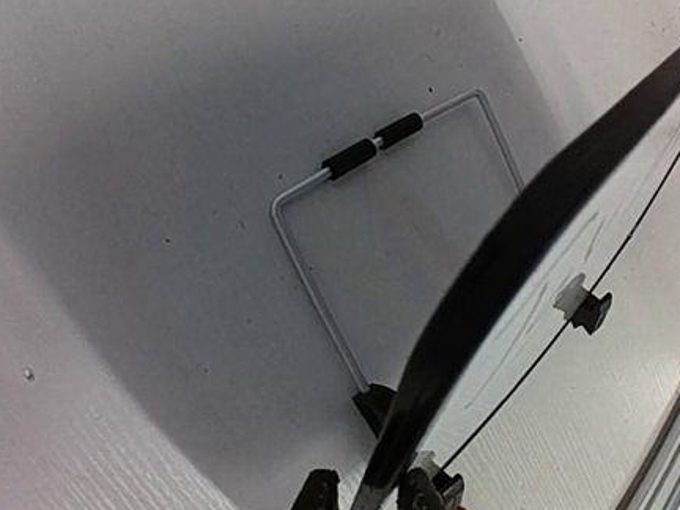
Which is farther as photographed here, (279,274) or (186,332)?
(279,274)

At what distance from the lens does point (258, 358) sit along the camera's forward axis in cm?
22.8

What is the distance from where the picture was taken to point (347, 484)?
0.797ft

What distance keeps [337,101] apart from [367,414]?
153 mm

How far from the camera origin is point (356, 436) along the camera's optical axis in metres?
0.248

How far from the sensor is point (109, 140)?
20.2 centimetres

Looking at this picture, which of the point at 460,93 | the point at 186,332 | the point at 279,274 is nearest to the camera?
the point at 186,332

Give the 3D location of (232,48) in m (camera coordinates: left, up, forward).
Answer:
(0.051, 0.095, 0.232)

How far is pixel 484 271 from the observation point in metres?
0.066

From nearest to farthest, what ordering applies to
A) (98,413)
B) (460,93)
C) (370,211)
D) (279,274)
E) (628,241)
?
(98,413), (279,274), (370,211), (460,93), (628,241)

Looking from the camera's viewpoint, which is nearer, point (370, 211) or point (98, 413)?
point (98, 413)

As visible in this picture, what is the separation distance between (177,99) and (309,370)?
133 millimetres

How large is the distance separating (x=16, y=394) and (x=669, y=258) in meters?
0.485

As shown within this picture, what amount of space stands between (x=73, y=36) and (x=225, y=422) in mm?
176

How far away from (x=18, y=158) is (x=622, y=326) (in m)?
0.398

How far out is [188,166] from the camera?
219mm

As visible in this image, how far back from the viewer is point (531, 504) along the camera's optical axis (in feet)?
0.995

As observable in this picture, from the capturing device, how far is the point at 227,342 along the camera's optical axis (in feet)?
0.726

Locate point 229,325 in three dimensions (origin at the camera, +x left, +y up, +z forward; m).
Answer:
(0.047, -0.030, 0.223)

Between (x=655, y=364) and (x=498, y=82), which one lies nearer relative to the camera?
(x=498, y=82)

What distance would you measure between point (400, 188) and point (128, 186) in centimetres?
13.5

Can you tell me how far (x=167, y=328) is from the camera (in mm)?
210

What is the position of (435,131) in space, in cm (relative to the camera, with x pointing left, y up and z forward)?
(-5.3, 6.8, 28.8)
